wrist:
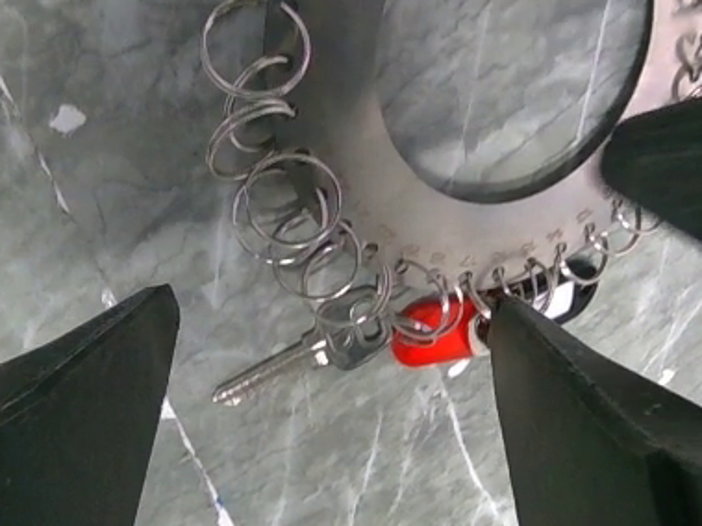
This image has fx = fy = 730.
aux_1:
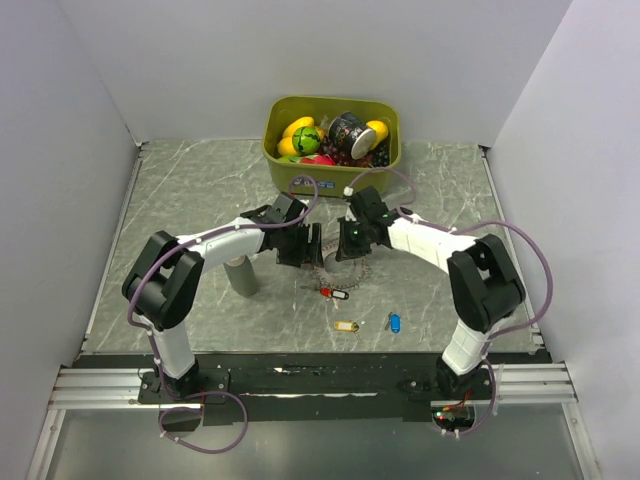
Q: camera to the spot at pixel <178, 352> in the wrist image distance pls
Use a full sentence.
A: The spot at pixel <178, 352> in the wrist image lies at roughly 18.9 cm from the camera.
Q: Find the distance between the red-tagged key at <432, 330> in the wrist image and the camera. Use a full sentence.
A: The estimated depth of the red-tagged key at <432, 330> in the wrist image from the camera is 21.7 cm.
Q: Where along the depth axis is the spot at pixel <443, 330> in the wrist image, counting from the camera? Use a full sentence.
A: From where the picture was taken, the spot at pixel <443, 330> in the wrist image is about 21.8 cm away.
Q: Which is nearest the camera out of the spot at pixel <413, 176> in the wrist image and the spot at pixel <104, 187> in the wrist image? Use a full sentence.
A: Looking at the spot at pixel <413, 176> in the wrist image and the spot at pixel <104, 187> in the wrist image, what sits nearer the lens is the spot at pixel <104, 187> in the wrist image.
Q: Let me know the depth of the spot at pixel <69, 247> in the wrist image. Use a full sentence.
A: The camera sees the spot at pixel <69, 247> in the wrist image at a depth of 16.3 cm.
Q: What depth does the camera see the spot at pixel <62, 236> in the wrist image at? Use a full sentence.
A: Relative to the camera, the spot at pixel <62, 236> in the wrist image sits at a depth of 16.1 cm.
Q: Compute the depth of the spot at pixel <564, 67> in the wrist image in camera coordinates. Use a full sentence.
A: Along the camera's viewing axis, the spot at pixel <564, 67> in the wrist image is 19.7 cm out.
